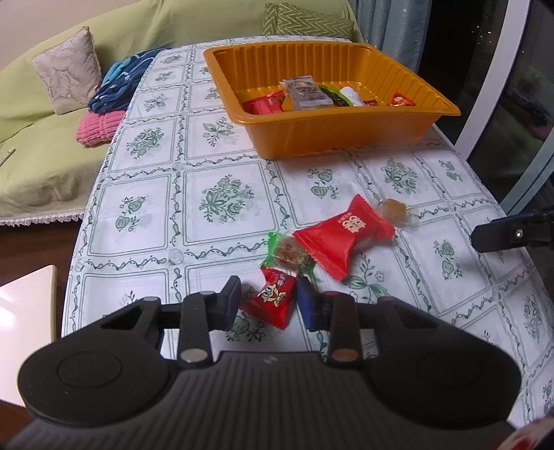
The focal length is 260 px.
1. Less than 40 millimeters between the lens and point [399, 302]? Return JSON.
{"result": false}
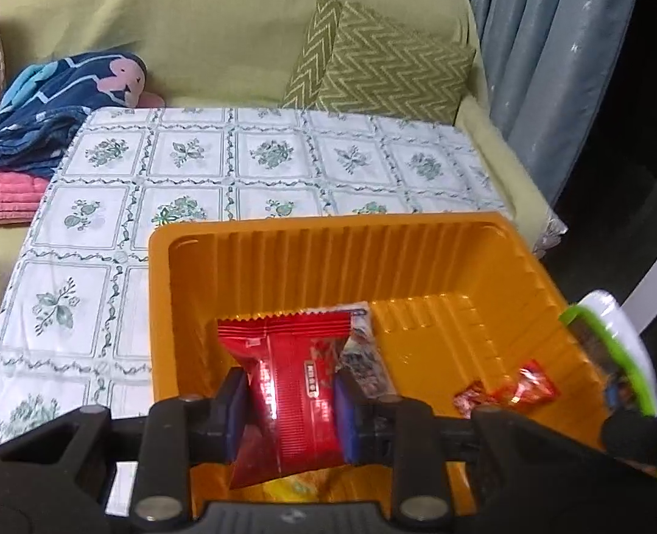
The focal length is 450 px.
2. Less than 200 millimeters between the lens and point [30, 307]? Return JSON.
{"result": false}
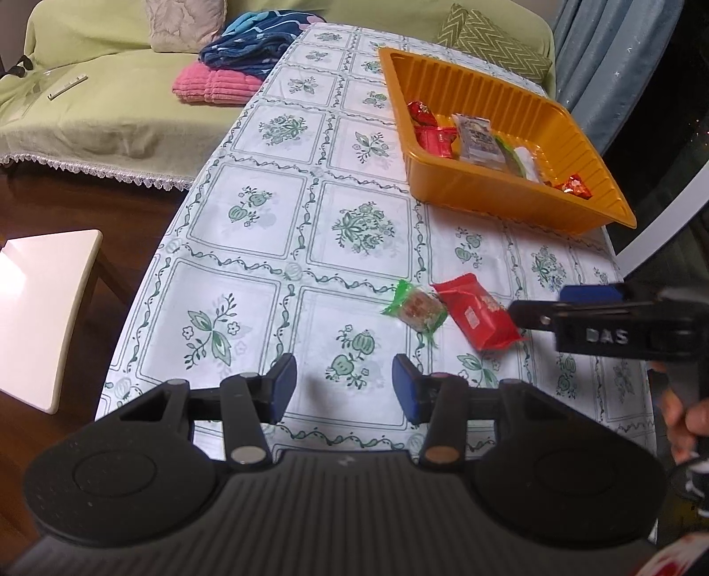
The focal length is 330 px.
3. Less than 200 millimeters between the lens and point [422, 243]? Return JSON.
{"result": false}
